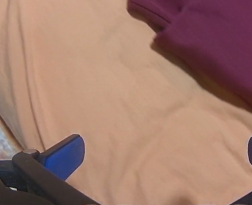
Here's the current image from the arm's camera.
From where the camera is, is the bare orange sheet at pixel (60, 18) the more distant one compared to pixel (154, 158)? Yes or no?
Yes.
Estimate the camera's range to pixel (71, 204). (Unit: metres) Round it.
Roughly 0.07 m.
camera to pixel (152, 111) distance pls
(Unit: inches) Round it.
Roughly 11 in.
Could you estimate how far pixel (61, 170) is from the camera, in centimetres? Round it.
Roughly 12 cm.
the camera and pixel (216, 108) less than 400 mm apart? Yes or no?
Yes.
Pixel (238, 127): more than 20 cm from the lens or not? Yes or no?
Yes.
